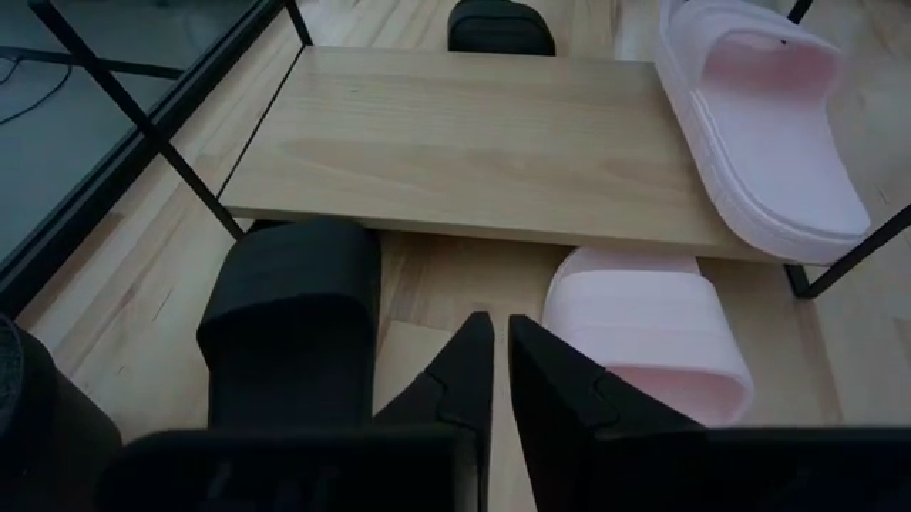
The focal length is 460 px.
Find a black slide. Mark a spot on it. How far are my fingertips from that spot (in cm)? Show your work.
Where the fingertips would meet: at (501, 341), depth ≈ 11.0 cm
Black slide: at (286, 334), depth ≈ 25.3 cm
Forward = object depth − fingertip depth = 25.3 − 11.0 = 14.3 cm
Right of the fingertips ≈ -10.5 cm
Down from the fingertips ≈ 2.2 cm
Straight-line distance = √(forward² + right² + down²) = √(14.3² + (-10.5)² + 2.2²) = 17.9 cm
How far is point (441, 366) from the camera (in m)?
0.077
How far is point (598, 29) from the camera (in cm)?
53.4
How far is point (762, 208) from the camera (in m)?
0.258
